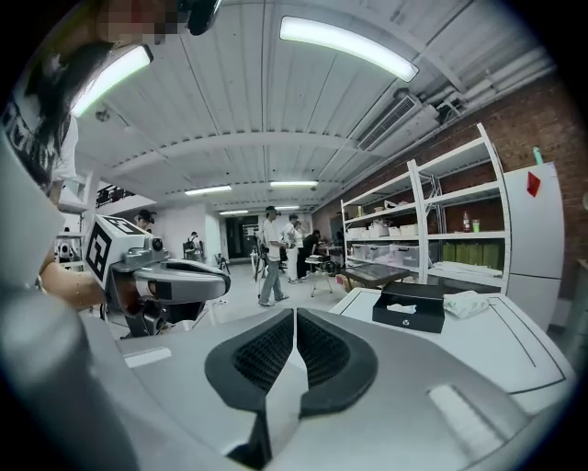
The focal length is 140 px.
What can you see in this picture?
I see a large workshop-like room with people standing in the background, white shelves and a white cabinet along a brick wall, a white table holding a black box with white tissue or cloth beside it, and gripper jaws in the foreground.

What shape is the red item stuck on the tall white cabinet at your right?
It is roughly diamond-shaped.

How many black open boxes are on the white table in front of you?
There is one black box on the table.

Please report the distance between the lens and the spot at 373,148. Reply in plain English.
211.6 cm from the camera.

How far back from the lens is the box located at 410,306? Reply in plain English.
I'd estimate 39.0 cm.

